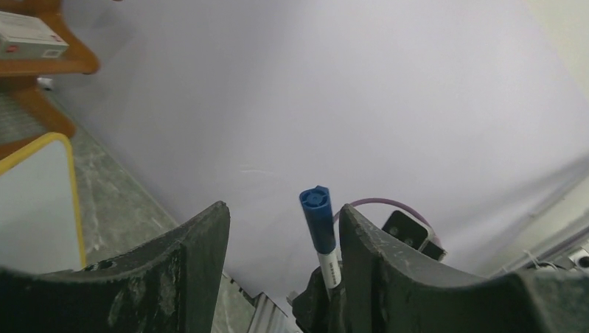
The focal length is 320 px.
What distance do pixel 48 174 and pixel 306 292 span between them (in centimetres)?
23.0

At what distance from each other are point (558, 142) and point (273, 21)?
26.66 inches

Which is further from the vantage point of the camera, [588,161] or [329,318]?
[588,161]

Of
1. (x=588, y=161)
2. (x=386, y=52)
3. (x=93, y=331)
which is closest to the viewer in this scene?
(x=93, y=331)

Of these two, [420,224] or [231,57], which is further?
[231,57]

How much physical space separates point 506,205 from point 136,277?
84.9cm

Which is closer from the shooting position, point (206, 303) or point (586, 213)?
point (206, 303)

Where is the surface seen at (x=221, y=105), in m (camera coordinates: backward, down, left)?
(-0.704, -0.134, 0.161)

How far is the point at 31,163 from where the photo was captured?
23.5cm

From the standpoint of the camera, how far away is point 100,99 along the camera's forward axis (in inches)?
28.87

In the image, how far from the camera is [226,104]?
702 millimetres

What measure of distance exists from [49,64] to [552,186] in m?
1.01

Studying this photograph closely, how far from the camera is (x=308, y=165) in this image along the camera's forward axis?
0.71 meters

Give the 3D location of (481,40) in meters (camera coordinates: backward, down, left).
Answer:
(-0.645, -0.258, -0.382)

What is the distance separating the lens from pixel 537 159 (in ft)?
2.31

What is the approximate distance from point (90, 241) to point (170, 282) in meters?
0.54

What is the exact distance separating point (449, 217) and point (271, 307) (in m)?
0.48

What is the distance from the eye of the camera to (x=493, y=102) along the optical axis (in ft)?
2.21

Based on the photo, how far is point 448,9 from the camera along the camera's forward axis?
0.63 m

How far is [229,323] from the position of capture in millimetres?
631

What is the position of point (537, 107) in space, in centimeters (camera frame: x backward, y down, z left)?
(-67.6, -12.8, -52.2)

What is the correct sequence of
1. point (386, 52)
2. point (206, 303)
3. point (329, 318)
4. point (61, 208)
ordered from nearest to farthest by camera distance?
point (206, 303)
point (329, 318)
point (61, 208)
point (386, 52)

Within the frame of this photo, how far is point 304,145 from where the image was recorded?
2.301 feet
